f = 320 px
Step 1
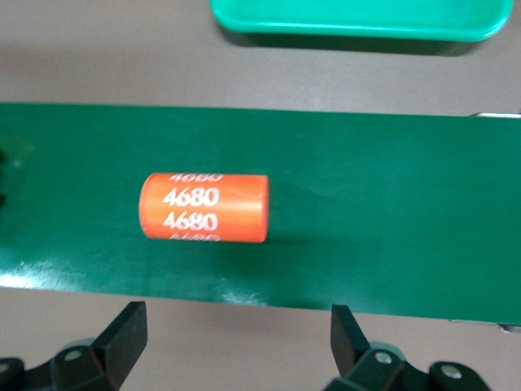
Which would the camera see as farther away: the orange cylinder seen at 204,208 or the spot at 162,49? The spot at 162,49.
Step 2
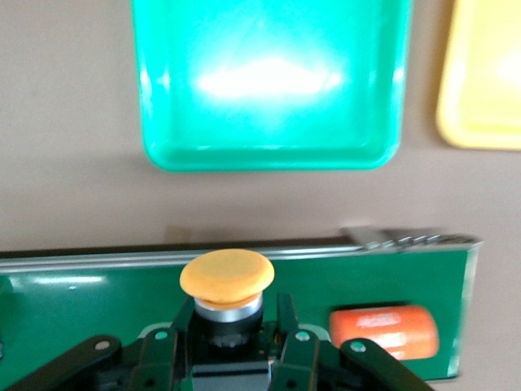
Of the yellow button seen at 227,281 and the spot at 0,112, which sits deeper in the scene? The spot at 0,112.
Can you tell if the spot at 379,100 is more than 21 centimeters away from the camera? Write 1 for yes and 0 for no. 1
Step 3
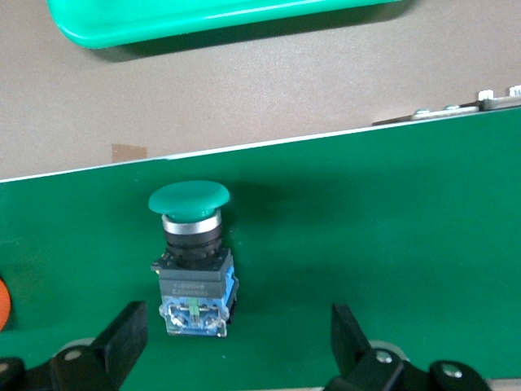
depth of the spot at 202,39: 22.4 centimeters.
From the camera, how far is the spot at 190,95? 23.3 centimeters.
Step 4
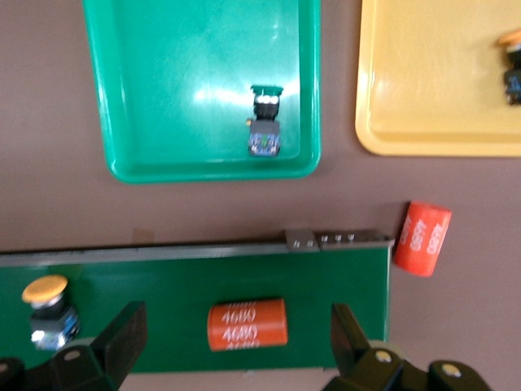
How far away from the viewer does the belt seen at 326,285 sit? 34.9 centimeters.
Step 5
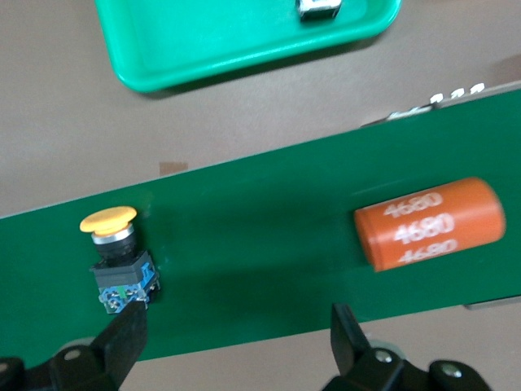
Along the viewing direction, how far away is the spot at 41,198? 33.1 centimeters.
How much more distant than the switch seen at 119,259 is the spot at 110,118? 7.6 centimeters.
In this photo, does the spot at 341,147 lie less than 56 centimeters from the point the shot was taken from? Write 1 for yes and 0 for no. 1
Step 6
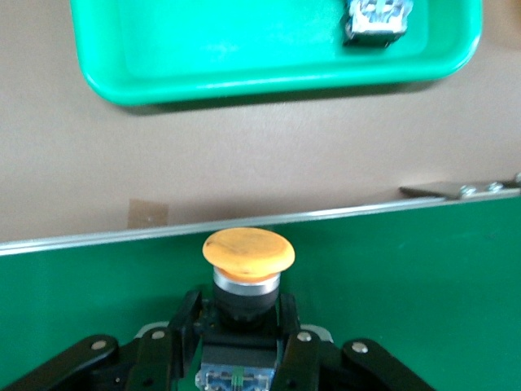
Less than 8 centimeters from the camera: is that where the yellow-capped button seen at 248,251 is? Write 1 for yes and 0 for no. 0
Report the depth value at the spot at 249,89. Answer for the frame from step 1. 30.2 centimeters.
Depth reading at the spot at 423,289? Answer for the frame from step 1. 23.1 centimeters.
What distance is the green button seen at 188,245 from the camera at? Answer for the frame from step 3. 15.3 centimeters.
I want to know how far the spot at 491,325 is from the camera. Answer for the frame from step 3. 17.3 centimeters.
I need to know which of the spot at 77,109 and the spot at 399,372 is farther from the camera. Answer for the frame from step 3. The spot at 77,109.
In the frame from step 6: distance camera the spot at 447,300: 16.7 centimeters.
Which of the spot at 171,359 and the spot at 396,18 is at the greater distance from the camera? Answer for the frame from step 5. The spot at 171,359.
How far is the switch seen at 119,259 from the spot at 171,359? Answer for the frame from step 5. 17.7 centimeters.
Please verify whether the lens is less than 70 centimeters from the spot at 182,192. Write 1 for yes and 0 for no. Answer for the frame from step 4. 1
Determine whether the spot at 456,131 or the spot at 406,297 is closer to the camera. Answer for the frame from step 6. The spot at 406,297.
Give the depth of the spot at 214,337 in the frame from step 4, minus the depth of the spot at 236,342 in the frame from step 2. 21.1 centimeters.
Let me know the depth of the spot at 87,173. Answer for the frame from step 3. 17.8 centimeters.
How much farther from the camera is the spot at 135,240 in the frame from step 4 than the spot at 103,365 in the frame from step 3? 30.9 centimeters.
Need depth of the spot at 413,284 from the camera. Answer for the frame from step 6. 16.6 centimeters.
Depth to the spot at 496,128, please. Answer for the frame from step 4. 36.9 centimeters.
